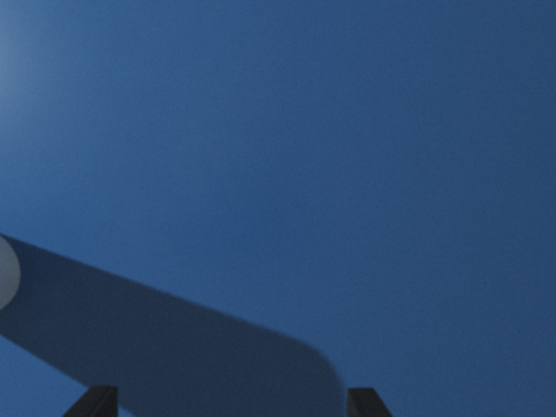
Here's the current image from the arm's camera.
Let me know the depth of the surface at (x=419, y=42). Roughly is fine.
Roughly 21 cm
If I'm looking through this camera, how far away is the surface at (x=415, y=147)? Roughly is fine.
Roughly 22 cm
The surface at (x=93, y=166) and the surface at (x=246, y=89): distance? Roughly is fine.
Roughly 9 cm
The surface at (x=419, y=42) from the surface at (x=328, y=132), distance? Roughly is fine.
Roughly 6 cm
